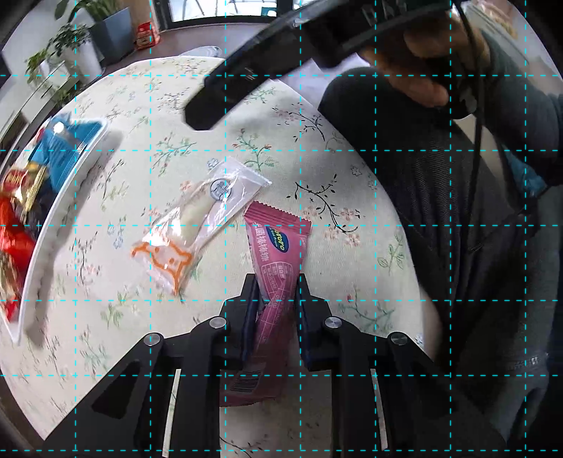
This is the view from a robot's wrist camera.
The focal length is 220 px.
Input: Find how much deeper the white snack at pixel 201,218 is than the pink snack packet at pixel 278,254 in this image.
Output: 1.3 inches
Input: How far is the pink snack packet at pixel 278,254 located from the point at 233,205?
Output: 2.2 inches
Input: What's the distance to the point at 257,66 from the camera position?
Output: 3.0 inches
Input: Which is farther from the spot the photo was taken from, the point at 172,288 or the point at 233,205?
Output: the point at 233,205
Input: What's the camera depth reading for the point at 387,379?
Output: 2.1 inches
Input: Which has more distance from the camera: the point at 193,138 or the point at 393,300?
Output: the point at 193,138
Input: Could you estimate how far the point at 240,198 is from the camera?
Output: 5.8 inches
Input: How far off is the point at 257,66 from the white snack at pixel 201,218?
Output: 4.0 inches
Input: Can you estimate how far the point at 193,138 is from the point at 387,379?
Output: 8.0 inches
